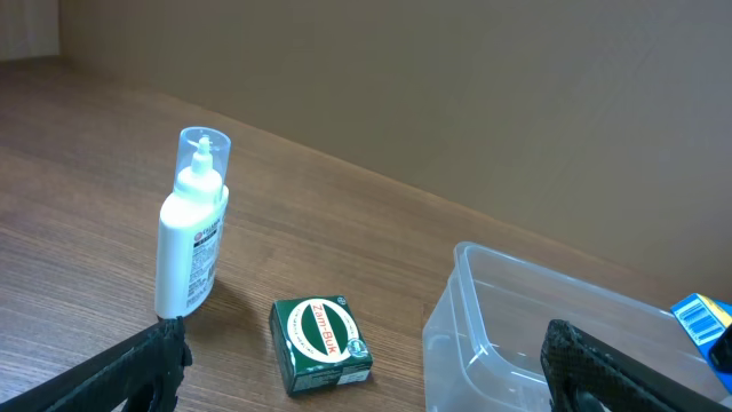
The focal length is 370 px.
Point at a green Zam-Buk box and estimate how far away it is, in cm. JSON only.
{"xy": [324, 356], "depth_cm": 25.8}
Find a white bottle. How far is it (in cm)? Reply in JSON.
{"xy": [195, 206], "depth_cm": 23.0}
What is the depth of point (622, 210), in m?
0.614
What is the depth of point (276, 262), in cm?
36.2
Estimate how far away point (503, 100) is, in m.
0.553
